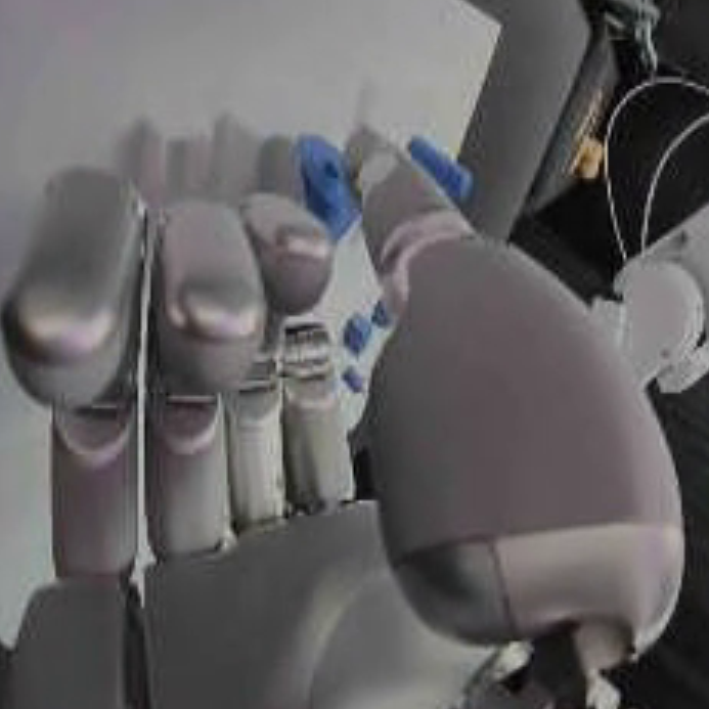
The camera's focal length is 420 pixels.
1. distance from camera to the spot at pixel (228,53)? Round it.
~12 cm
